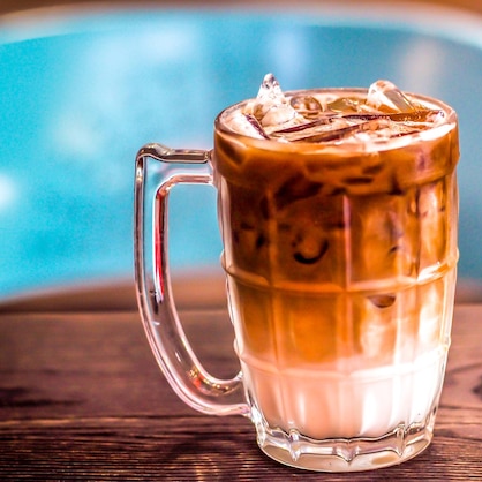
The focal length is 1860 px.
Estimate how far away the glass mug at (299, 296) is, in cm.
64.4
